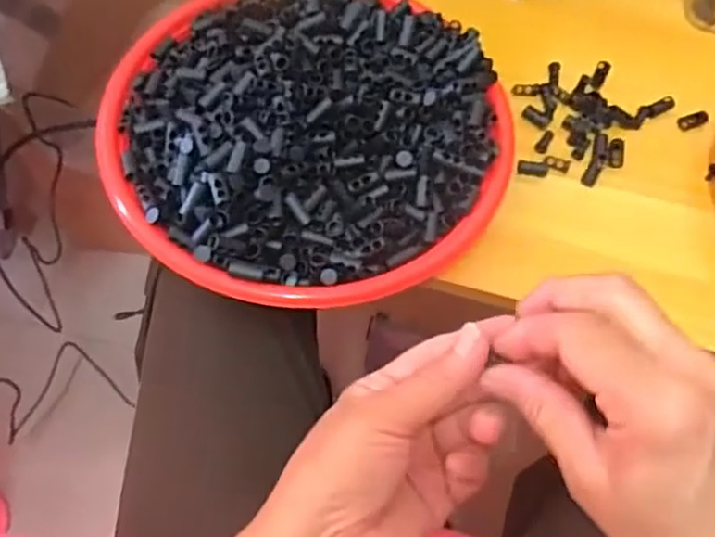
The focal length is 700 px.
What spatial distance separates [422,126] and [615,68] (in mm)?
163

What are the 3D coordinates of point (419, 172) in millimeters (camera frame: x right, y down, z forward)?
(35, -55, 399)

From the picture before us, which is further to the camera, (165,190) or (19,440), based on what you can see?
(19,440)

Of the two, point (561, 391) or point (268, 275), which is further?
point (268, 275)

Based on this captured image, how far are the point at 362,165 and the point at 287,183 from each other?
0.05 metres

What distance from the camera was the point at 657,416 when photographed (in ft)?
0.75

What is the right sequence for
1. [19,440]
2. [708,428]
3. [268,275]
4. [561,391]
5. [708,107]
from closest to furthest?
[708,428]
[561,391]
[268,275]
[708,107]
[19,440]

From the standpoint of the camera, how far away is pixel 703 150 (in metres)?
0.46

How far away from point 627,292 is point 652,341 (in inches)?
0.84

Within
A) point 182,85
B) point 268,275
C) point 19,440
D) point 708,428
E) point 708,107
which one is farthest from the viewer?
point 19,440

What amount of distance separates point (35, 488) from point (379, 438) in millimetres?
733

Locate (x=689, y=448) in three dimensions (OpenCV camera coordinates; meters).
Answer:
(0.109, 0.059, 0.229)

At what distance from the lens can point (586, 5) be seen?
505mm

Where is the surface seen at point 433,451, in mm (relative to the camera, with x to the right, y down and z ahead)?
(35, 83, 316)

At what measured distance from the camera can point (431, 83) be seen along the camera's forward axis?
407 millimetres

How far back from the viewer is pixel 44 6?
33.83 inches

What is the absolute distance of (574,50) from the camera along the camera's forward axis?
1.589ft

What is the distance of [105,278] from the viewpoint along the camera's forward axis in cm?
95.8

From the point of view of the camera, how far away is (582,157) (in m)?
0.44

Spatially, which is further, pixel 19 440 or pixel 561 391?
pixel 19 440

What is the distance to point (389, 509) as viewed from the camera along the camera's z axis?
28.1cm

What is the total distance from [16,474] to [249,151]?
0.65 m

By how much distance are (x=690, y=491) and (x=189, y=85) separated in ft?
1.07
